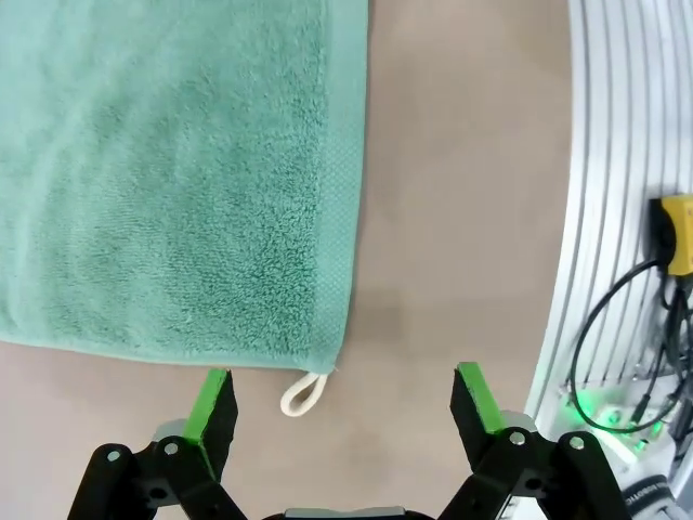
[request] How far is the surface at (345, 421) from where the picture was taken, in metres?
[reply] 0.205 m
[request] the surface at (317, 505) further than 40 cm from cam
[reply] No
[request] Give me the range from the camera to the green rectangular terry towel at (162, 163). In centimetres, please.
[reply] 16.4 cm
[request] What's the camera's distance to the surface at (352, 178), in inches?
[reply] 6.7 in
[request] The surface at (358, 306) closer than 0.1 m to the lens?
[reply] No
